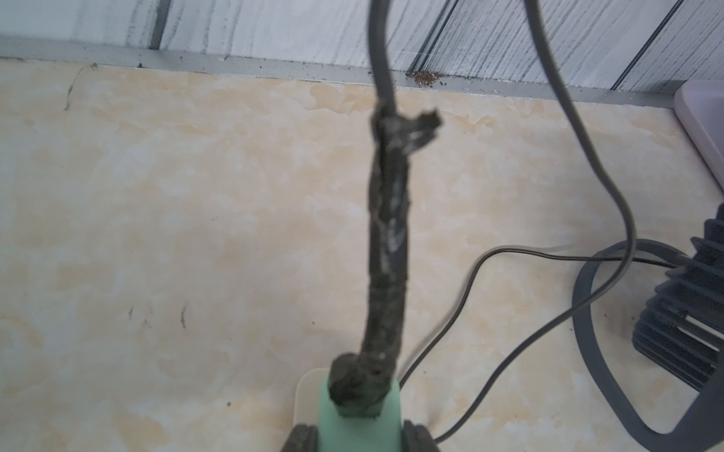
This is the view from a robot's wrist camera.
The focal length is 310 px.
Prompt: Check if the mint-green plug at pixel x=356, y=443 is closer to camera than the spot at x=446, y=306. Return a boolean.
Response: True

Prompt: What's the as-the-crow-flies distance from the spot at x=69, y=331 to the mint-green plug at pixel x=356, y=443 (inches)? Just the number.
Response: 6.9

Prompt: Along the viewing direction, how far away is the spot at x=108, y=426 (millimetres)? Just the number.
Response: 139

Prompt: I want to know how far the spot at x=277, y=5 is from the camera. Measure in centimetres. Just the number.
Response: 24.9

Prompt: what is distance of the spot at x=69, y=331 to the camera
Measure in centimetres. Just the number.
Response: 15.3

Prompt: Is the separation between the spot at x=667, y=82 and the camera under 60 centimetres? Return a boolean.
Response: True

